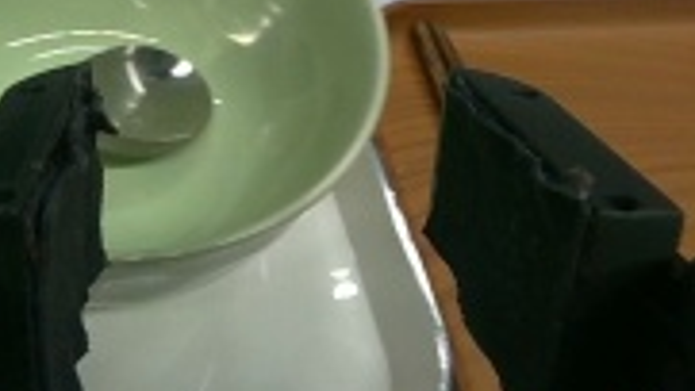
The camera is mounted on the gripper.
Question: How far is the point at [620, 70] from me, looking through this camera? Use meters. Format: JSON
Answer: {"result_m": 0.294}

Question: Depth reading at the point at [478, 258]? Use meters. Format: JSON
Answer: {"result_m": 0.098}

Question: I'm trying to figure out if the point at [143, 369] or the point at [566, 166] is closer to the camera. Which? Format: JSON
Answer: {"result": "point at [566, 166]"}

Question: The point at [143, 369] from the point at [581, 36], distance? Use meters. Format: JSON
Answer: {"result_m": 0.188}

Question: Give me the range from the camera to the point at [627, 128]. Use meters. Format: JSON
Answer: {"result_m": 0.281}

